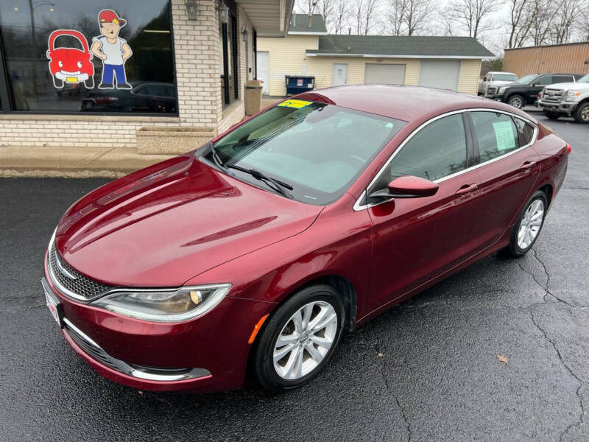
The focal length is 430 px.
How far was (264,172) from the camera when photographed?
117 inches

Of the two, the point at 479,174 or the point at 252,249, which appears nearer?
the point at 252,249

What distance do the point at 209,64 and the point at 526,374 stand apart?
6.85 meters

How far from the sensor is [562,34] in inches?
1972

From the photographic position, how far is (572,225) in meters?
5.49

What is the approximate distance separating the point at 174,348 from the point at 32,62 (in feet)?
25.6

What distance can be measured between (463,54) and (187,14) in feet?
82.5

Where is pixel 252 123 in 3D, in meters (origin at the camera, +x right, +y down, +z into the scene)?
(-0.36, -0.84, 3.70)

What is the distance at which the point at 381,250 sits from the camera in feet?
8.91

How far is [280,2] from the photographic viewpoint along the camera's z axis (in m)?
10.4

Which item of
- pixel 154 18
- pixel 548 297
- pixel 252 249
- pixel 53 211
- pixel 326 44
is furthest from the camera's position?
pixel 326 44

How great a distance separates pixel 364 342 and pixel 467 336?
796 mm

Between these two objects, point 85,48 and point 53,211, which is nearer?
point 53,211

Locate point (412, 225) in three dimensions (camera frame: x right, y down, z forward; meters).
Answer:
(0.79, 0.03, 2.87)

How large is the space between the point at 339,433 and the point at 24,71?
8.35m

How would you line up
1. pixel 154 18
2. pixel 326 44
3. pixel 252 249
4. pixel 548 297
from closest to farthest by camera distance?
1. pixel 252 249
2. pixel 548 297
3. pixel 154 18
4. pixel 326 44

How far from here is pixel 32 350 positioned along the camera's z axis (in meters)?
2.81

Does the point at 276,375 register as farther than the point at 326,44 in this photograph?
No

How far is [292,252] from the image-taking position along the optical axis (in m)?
2.28

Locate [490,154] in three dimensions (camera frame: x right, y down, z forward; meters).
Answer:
(1.63, -0.55, 3.57)

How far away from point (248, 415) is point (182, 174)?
1704mm

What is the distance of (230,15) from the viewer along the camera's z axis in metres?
10.4

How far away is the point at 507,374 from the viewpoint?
9.25ft
